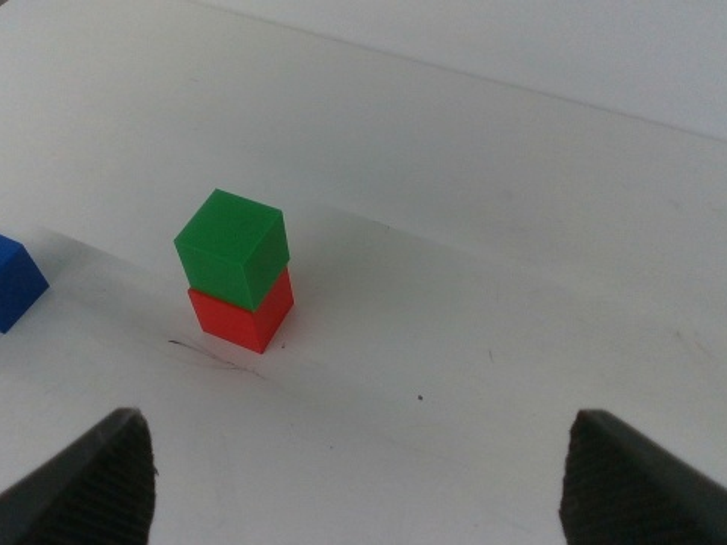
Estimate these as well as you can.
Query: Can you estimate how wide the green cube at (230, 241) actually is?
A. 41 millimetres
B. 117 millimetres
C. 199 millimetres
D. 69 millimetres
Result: D. 69 millimetres
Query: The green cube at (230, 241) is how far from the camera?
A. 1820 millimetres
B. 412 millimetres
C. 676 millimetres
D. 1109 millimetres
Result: B. 412 millimetres
